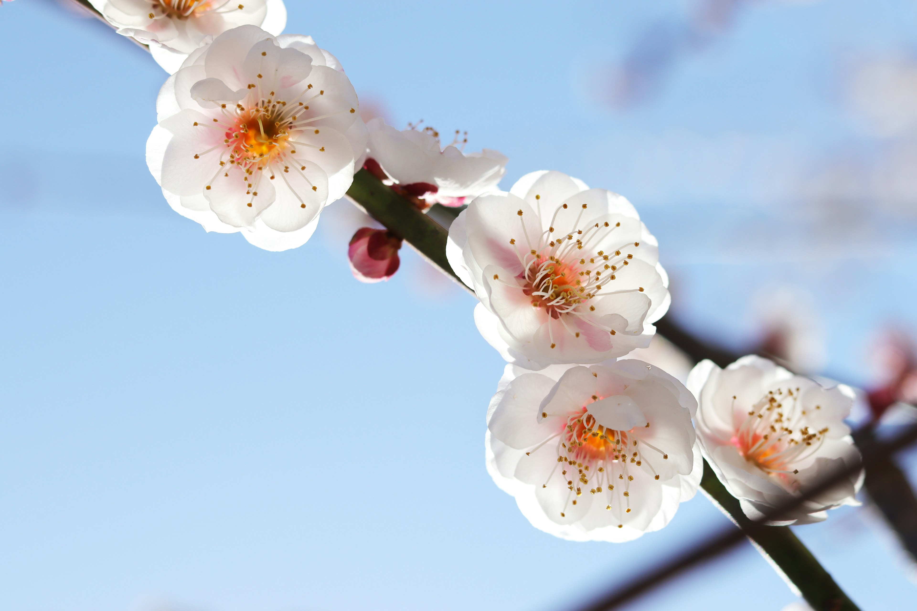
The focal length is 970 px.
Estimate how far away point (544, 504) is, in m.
0.105
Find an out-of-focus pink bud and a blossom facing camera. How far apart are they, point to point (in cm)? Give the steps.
Out-of-focus pink bud: pixel (374, 254), depth ≈ 11.2 cm
Blossom facing camera: pixel (257, 135), depth ≈ 11.1 cm
Difference in the image plane ≈ 1.9 cm
Depth difference = 11.2 - 11.1 = 0.1 cm
Distance = sqrt(difference in the image plane^2 + depth difference^2) = sqrt(1.9^2 + 0.1^2) = 1.9 cm
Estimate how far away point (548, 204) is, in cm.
10.8
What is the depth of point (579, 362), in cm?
10.0
